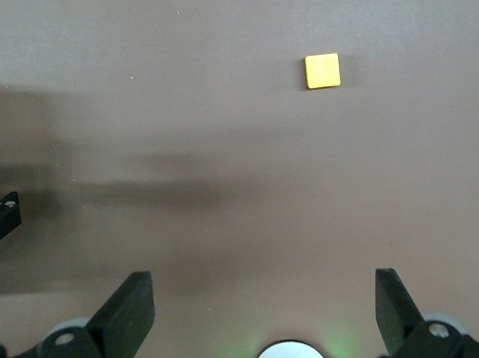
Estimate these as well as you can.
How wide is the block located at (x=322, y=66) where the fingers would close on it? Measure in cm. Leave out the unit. 5.2
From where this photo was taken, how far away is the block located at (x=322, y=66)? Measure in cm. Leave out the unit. 59.7
